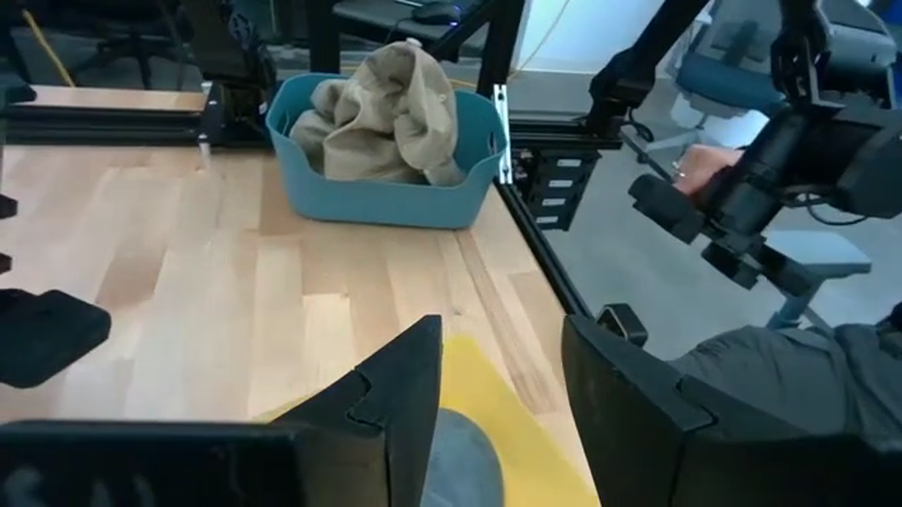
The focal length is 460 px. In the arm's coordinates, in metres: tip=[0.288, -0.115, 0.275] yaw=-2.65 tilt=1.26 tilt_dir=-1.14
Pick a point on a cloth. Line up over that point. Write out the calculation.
Cloth: at (374, 133)
Where the gripper would land: below the image
Error right in the image ≈ -0.078 m
Error up in the image ≈ 0.415 m
Image right, in the arm's axes = (cos(yaw), sin(yaw)) = (cos(-2.65), sin(-2.65)) = (-0.882, -0.472)
Image up, in the arm's axes = (-sin(yaw), cos(yaw)) = (0.472, -0.882)
Move = error right · image right + error up · image up = -0.078 · (-0.882, -0.472) + 0.415 · (0.472, -0.882) = (0.265, -0.329) m
New position = tip + move = (0.288, -0.115) + (0.265, -0.329) = (0.553, -0.444) m
Distance to move = √(0.265² + (-0.329)²) = 0.422 m
Lined up already (within 0.02 m)? 0.422 ≥ 0.02, so no
